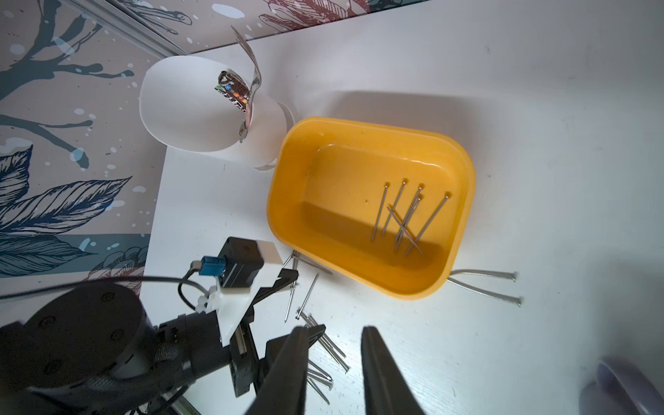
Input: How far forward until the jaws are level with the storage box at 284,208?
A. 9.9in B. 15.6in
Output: A
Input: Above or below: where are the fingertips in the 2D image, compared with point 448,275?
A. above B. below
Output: B
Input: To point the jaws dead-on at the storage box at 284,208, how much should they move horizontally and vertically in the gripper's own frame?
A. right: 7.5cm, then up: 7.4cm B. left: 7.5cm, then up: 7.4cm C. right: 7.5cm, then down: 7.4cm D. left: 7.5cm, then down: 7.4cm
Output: D
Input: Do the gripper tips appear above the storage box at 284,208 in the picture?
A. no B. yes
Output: A
